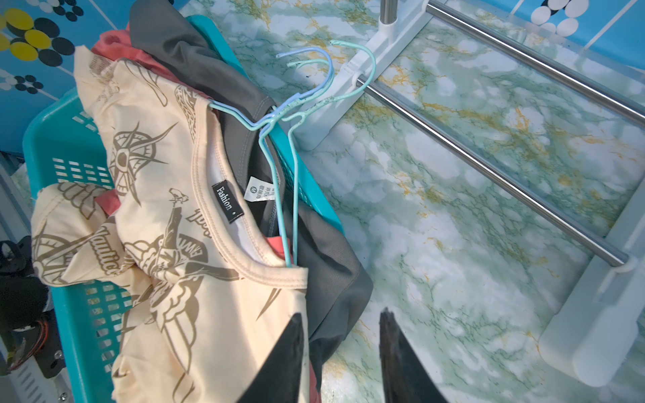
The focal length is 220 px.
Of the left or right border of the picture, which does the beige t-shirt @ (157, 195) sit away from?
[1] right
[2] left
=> 1
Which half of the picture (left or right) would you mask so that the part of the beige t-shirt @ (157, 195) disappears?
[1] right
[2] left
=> 2
